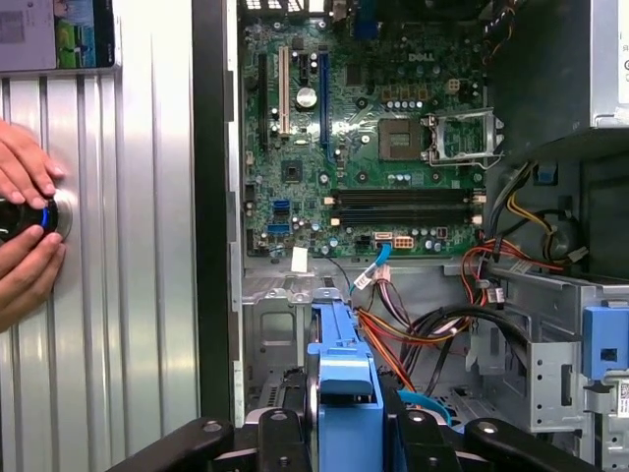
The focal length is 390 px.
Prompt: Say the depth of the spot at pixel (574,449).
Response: about 26.7 centimeters

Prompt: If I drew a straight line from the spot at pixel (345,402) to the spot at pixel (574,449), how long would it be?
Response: about 24.0 centimeters

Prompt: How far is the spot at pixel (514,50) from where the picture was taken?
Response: about 34.7 centimeters

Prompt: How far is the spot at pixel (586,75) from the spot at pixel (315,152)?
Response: about 22.7 centimeters

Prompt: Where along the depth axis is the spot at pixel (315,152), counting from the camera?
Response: about 39.3 centimeters

